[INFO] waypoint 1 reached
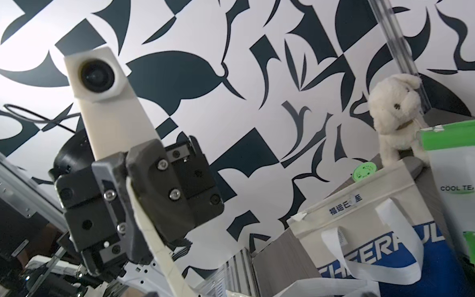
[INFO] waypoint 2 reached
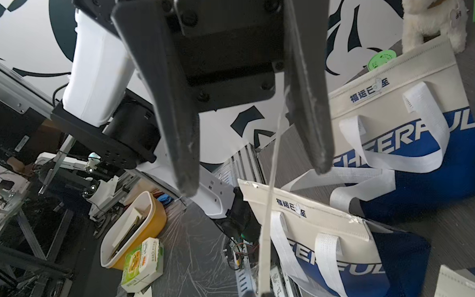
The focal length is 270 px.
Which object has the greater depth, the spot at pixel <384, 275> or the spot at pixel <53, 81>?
the spot at pixel <53, 81>
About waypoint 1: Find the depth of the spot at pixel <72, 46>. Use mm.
approx. 676 mm
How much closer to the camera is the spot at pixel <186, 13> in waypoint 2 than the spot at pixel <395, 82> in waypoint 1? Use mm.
472 mm
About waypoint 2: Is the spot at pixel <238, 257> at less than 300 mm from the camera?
no
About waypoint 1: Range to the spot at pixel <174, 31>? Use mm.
approx. 691 mm
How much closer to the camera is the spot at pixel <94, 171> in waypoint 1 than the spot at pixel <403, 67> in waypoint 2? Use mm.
142 mm
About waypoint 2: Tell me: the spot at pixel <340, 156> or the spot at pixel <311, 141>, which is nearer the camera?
the spot at pixel <311, 141>
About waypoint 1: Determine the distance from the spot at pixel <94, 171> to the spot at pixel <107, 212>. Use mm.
approx. 35 mm
